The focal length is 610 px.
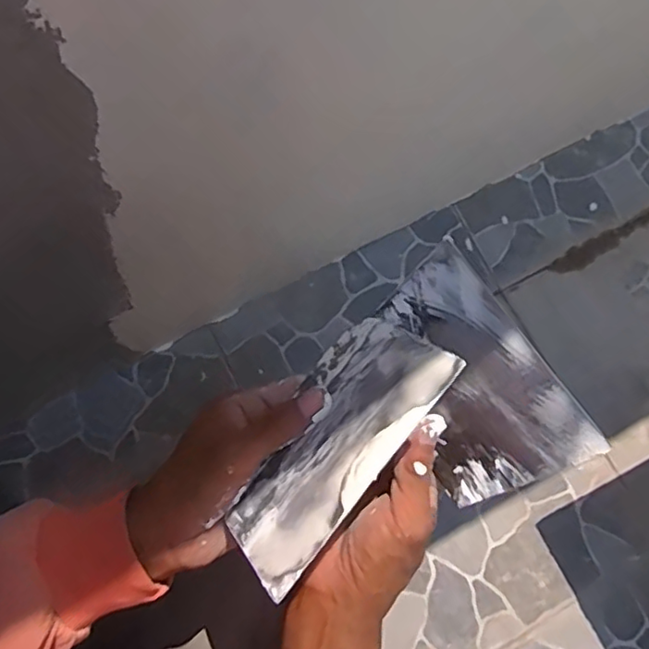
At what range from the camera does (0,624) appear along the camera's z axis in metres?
0.315

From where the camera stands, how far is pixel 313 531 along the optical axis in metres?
0.293

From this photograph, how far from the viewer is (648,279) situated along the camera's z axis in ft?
2.864

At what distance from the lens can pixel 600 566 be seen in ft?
2.497

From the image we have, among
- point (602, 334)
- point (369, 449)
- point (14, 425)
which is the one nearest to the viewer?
point (369, 449)

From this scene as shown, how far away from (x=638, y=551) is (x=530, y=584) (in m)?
0.141

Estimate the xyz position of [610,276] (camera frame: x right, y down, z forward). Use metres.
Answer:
(0.407, -0.068, 0.872)

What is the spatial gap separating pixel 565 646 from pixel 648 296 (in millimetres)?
477

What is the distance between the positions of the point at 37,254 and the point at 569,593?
705mm

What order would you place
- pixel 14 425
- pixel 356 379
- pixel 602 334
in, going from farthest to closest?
pixel 602 334
pixel 14 425
pixel 356 379

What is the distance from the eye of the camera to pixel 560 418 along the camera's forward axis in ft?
1.080

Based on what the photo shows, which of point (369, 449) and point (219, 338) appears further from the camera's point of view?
point (219, 338)

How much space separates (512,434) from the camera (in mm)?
342

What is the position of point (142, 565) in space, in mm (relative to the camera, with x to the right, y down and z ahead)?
(-101, 133, 339)

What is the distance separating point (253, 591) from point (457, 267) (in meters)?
0.303

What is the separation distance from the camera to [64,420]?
0.761 metres

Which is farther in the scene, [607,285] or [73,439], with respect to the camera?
[607,285]

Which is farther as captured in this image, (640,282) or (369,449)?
(640,282)

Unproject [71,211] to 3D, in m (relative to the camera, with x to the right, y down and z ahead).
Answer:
(-0.190, -0.085, 0.461)

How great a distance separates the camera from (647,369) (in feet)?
2.768

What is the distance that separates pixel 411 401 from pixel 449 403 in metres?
0.064

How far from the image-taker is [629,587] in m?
0.753

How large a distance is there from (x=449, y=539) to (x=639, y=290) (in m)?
0.441
